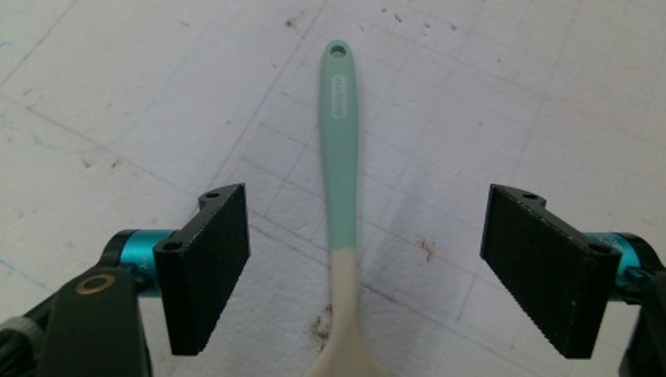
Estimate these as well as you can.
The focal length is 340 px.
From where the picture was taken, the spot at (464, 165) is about 162mm away.
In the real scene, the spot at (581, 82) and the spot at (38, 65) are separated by 285mm, point to point.
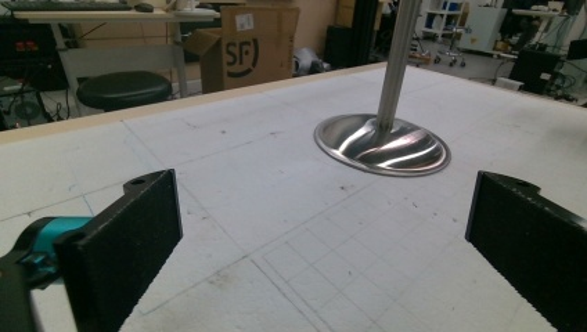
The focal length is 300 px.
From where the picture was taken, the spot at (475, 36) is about 4734mm away.
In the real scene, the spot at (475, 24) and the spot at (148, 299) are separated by 5859mm, point to point.
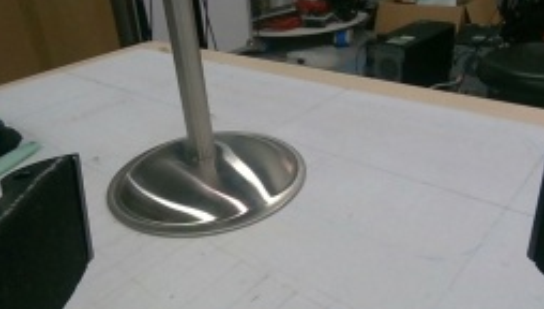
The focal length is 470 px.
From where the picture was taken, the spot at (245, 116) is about 446mm away.
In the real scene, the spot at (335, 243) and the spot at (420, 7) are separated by 2374mm, point to point.
